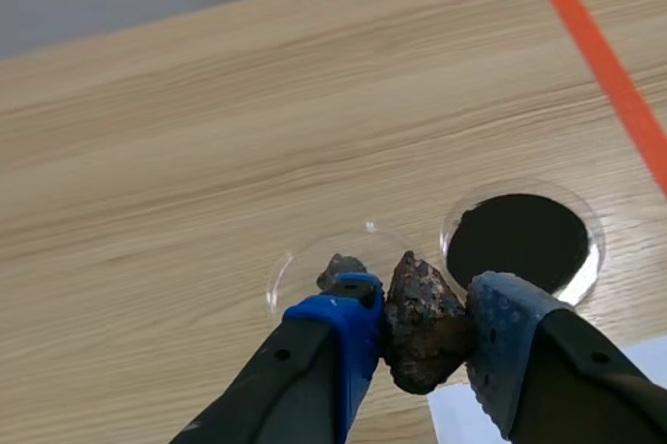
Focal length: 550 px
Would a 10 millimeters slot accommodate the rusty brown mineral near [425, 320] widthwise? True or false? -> false
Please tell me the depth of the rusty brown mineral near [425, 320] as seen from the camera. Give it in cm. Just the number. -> 13.7
